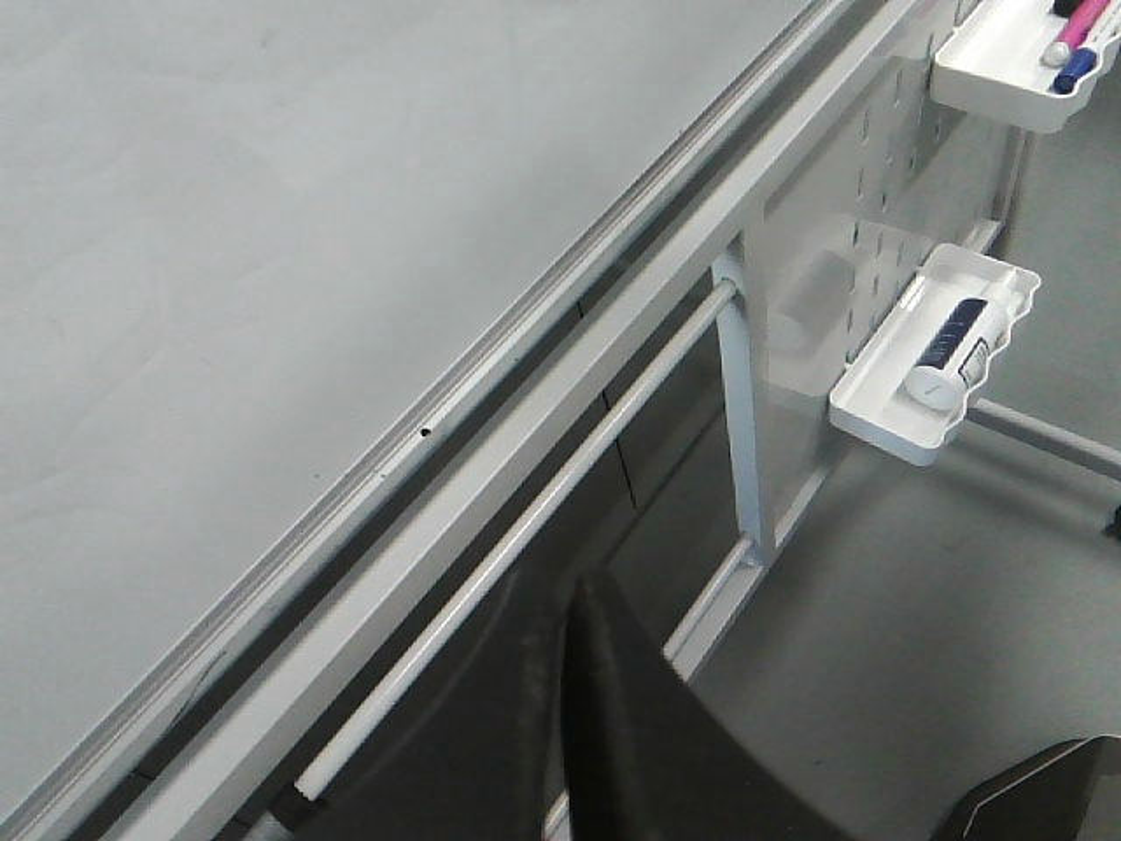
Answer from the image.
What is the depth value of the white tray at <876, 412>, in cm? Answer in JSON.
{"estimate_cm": 64.1}
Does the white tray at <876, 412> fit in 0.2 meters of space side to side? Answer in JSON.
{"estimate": true}
